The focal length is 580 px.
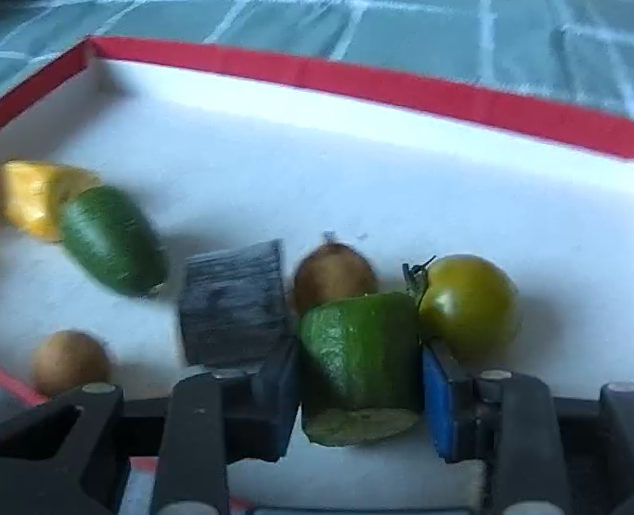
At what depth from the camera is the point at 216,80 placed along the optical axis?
287 millimetres

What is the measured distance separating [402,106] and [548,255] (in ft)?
0.311

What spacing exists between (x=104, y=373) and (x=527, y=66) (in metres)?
0.293

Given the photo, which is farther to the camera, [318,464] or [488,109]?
[488,109]

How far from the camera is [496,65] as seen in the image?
1.089 ft

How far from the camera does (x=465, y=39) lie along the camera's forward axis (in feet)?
1.176

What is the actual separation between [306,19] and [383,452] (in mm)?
313

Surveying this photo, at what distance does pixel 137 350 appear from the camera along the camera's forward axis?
0.192 m

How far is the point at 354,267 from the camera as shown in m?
0.184

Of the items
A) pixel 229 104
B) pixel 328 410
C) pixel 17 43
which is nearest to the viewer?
pixel 328 410

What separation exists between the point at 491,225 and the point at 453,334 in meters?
0.084

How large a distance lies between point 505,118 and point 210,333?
0.523 feet

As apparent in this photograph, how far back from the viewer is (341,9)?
1.294ft

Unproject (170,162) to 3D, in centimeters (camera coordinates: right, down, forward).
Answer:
(-6.8, -4.3, 26.4)

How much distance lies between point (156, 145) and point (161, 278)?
101mm

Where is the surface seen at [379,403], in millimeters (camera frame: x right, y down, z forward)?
(13, 31, 123)

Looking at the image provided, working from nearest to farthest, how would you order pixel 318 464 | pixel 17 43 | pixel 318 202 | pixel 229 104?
pixel 318 464 → pixel 318 202 → pixel 229 104 → pixel 17 43

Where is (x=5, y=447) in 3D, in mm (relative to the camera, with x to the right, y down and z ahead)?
(-44, 27, 72)

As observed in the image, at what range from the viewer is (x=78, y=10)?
0.423 metres

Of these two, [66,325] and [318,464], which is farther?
[66,325]

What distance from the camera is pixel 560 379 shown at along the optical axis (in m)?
0.177

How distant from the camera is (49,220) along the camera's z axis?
21.4 centimetres
